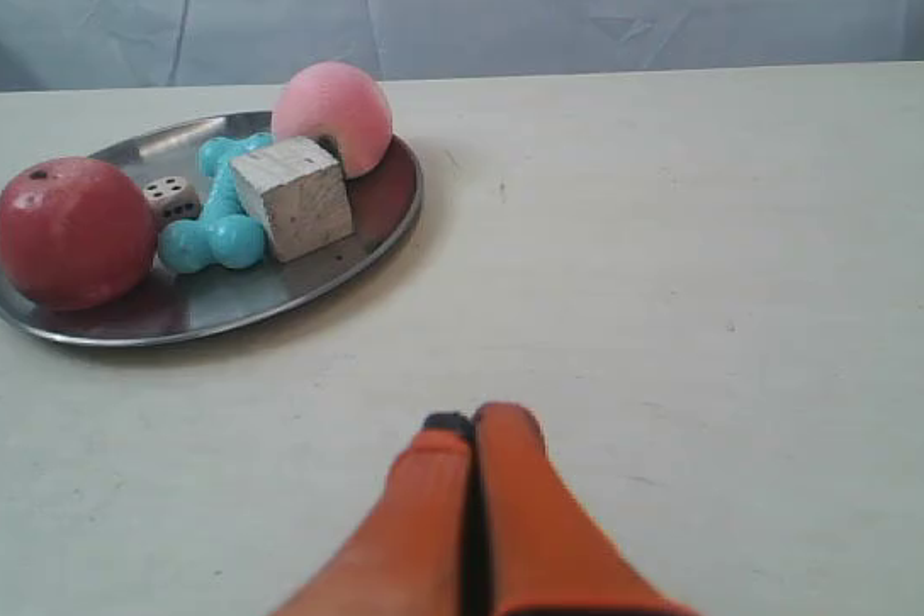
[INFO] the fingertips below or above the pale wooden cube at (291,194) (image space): Below
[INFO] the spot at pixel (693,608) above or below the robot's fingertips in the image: Below
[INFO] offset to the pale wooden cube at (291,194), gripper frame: 10 cm left, then 6 cm down, then 35 cm forward
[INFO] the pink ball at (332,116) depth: 53 cm
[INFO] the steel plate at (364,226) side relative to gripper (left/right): Left
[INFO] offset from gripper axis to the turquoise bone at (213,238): 15 cm left, then 9 cm down
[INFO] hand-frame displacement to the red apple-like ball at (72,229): 20 cm left, then 7 cm down, then 31 cm forward
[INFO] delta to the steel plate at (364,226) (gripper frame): 6 cm left, then 9 cm down, then 38 cm forward
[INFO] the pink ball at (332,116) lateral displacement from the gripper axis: 9 cm left
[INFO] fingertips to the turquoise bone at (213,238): 39 cm
